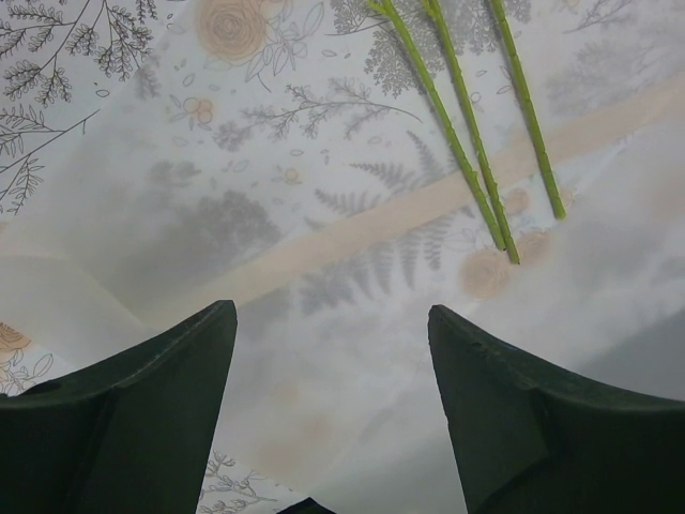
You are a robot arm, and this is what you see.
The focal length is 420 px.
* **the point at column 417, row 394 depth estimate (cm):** 33.3
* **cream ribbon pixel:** column 376, row 220
